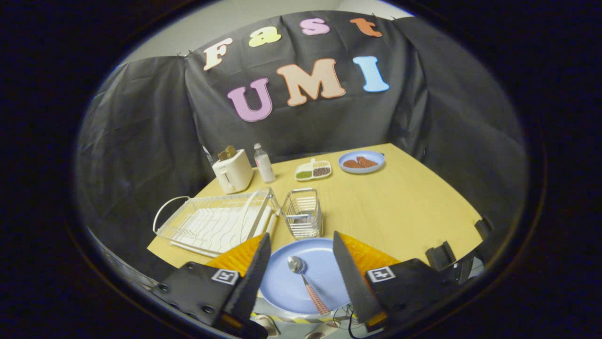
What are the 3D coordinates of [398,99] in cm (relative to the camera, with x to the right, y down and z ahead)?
(54.1, -50.5, 65.8)

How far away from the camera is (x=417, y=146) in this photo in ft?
2.496

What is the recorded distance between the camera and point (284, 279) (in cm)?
25.0

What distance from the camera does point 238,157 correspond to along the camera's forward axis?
0.642 metres

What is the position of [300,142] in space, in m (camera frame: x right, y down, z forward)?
(-0.024, -0.235, 0.932)

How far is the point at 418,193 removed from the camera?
38.0cm

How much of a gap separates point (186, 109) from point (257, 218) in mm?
1134

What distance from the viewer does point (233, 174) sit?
2.004 ft

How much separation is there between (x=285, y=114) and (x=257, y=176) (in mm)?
449

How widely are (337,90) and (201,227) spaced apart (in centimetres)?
101.4

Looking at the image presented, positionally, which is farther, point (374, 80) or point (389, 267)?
point (374, 80)

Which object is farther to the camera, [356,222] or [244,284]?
[356,222]

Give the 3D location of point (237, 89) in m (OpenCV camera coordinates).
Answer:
(-0.431, -0.639, 0.784)

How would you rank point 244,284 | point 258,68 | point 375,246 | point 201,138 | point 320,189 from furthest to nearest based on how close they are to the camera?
1. point 201,138
2. point 258,68
3. point 320,189
4. point 375,246
5. point 244,284

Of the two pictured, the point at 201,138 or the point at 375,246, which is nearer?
the point at 375,246

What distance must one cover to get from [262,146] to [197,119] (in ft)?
1.945

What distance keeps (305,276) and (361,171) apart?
1.474 ft

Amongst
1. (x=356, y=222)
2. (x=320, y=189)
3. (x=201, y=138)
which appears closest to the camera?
(x=356, y=222)

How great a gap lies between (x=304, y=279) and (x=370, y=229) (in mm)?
207

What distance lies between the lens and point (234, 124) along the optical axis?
0.907m

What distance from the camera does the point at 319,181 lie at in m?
0.587

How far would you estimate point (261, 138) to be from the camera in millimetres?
946

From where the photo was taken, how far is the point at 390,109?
0.704 m
